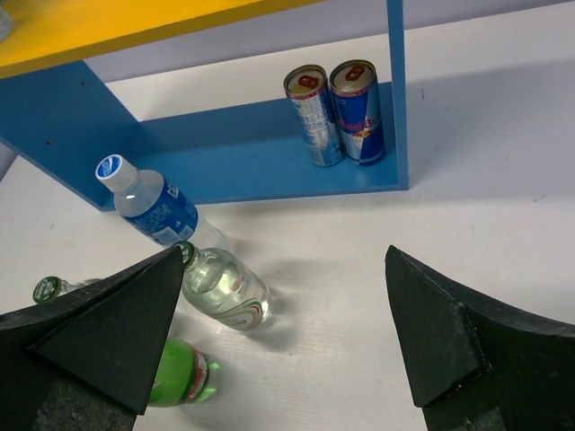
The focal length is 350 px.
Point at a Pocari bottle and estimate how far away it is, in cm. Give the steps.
Position in the image: (148, 201)
Opposite edges: (143, 233), (178, 190)
Size in pixels = √((178 − 143)² + (233 − 190)²) = 55 px
Real size ≈ 5.7 cm
Depth = focal length × real size ÷ size in pixels = 350 × 5.7 ÷ 55 = 36.3 cm
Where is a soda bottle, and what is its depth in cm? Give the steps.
Position in the image: (220, 286)
Opposite edges: (199, 310), (237, 259)
Size in pixels = √((237 − 199)² + (310 − 259)²) = 64 px
Real size ≈ 6.0 cm
Depth = focal length × real size ÷ size in pixels = 350 × 6.0 ÷ 64 = 32.8 cm
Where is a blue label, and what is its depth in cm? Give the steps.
Position in the image: (171, 222)
Opposite edges: (148, 235), (185, 198)
Size in pixels = √((185 − 148)² + (235 − 198)²) = 52 px
Real size ≈ 5.5 cm
Depth = focal length × real size ÷ size in pixels = 350 × 5.5 ÷ 52 = 37.0 cm
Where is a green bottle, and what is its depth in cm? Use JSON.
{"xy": [181, 382], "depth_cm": 35.6}
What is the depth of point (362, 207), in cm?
46.6
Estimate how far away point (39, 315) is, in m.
0.077
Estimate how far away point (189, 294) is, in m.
0.329
